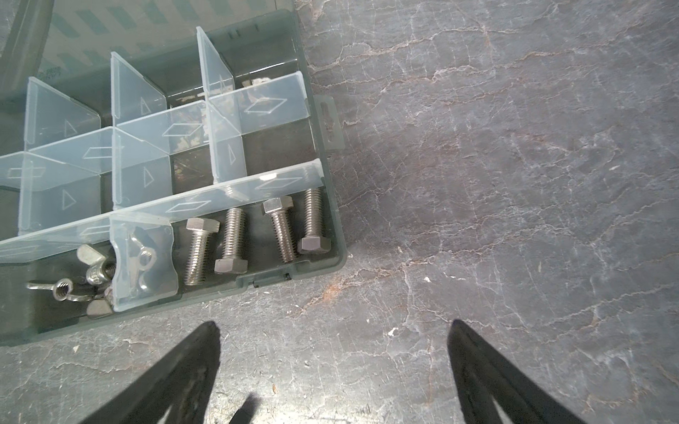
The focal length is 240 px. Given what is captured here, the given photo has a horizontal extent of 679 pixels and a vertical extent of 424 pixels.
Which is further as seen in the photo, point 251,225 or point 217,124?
point 251,225

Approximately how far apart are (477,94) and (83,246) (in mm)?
371

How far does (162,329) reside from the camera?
0.670ft

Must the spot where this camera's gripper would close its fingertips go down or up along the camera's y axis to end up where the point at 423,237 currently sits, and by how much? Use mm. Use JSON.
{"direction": "up", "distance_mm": 24}

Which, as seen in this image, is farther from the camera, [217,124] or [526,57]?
[526,57]

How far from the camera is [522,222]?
0.630ft

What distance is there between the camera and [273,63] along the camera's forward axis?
0.236 m

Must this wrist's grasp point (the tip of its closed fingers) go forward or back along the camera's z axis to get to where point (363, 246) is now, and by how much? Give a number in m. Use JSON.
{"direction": "forward", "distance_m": 0.106}

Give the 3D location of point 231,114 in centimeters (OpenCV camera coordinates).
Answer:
(-8.4, -6.8, 19.5)

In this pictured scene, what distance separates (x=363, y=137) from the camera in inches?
8.62

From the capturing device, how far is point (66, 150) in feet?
0.620

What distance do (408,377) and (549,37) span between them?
306mm

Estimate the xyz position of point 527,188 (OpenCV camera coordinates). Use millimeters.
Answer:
(161, -11, 197)

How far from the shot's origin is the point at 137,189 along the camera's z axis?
0.186 metres

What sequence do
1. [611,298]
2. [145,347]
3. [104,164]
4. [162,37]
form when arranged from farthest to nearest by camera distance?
[162,37] > [104,164] > [145,347] > [611,298]

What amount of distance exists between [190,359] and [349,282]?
133mm

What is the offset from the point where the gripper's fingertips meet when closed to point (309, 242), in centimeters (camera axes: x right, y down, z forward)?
(-1.7, -2.3, 8.6)

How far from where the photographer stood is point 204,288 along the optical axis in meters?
0.204

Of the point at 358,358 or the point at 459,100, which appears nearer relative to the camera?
the point at 358,358

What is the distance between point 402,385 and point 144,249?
0.217 m

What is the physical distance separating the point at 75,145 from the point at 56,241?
0.074m

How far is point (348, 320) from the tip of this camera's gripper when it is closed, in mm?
105

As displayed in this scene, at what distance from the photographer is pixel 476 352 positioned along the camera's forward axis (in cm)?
7.7

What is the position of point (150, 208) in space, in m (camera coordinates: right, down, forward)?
(-0.129, 0.004, 0.168)

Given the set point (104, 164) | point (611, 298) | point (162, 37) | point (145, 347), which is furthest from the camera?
point (162, 37)

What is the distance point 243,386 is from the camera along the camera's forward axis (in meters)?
0.189
